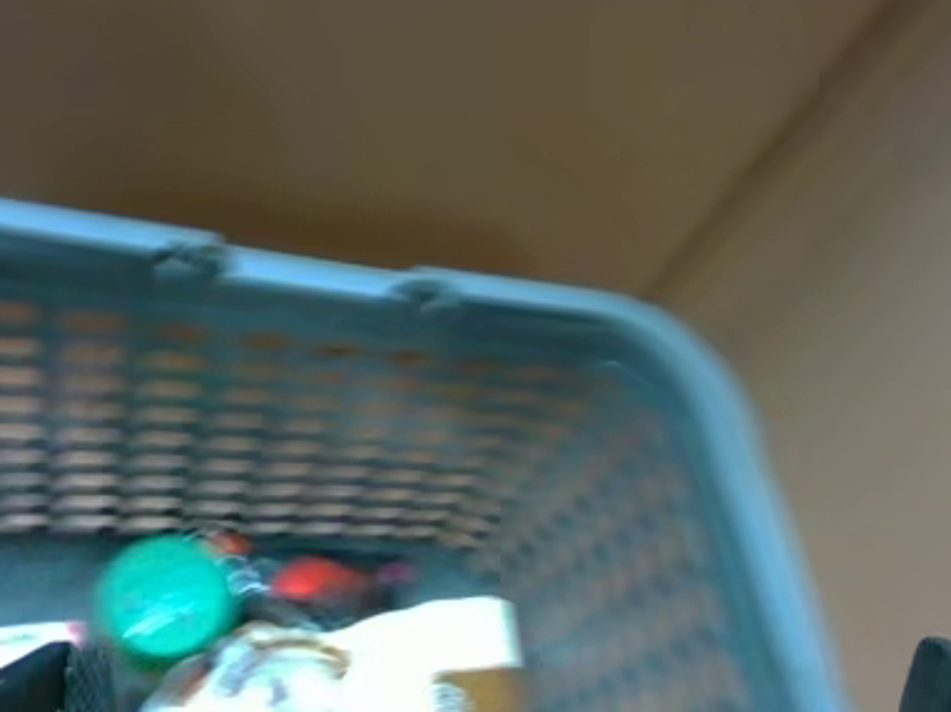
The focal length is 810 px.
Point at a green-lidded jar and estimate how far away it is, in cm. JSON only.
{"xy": [165, 601], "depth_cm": 41.7}
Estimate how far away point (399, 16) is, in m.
0.45
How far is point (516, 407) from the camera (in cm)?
44.4
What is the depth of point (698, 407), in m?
0.41
